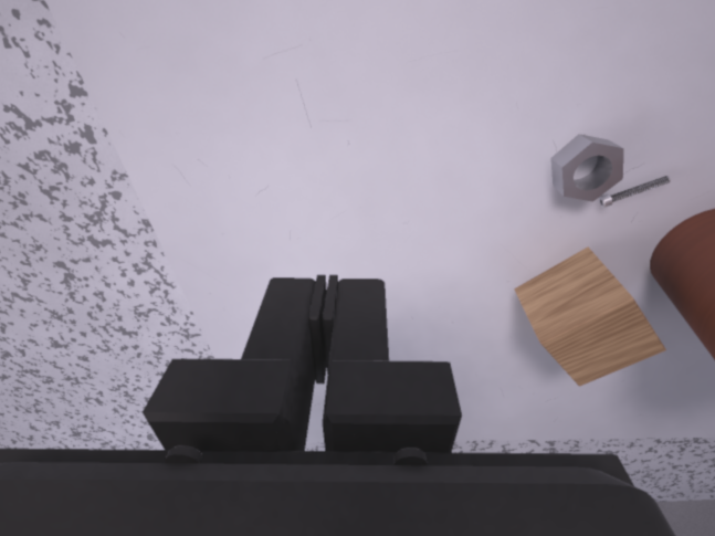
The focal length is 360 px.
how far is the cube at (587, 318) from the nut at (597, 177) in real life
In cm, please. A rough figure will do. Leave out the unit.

7

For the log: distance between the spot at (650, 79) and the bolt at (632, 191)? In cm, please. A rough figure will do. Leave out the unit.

5

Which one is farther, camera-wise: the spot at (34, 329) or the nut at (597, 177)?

spot at (34, 329)

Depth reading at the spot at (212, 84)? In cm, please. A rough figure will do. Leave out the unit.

16

